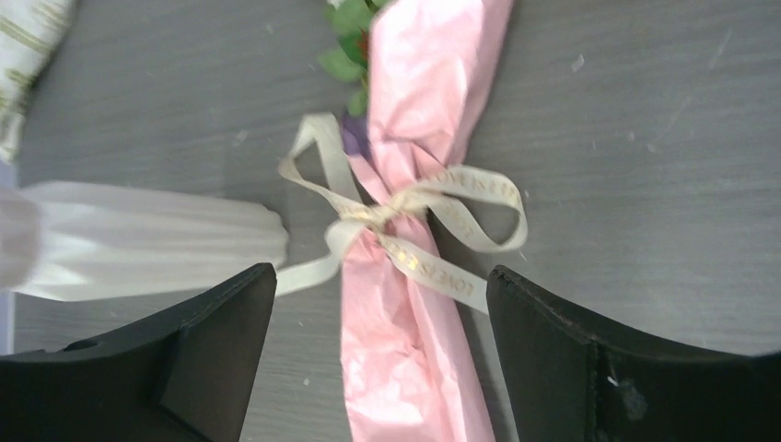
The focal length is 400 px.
You're trying to reach the cream ribbon at pixel <464, 181>. Move left or right?
Answer:
right
How far forward along the approach axis does the cream ribbon at pixel <464, 181> sit relative to the gripper's fingertips?
Answer:
0.146 meters
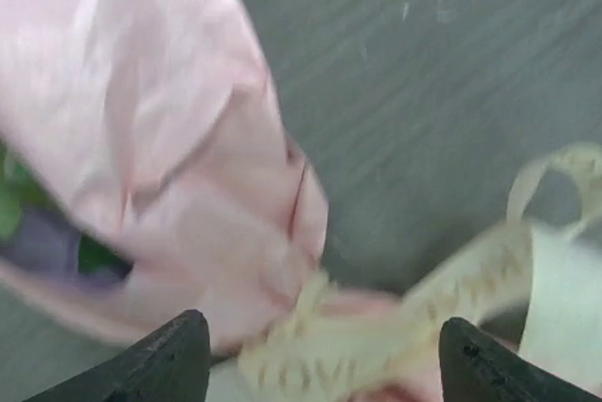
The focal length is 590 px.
How far forward along the approach axis does the cream ribbon at pixel <325, 358> sit relative to the gripper's fingertips?
Answer:
0.009 meters
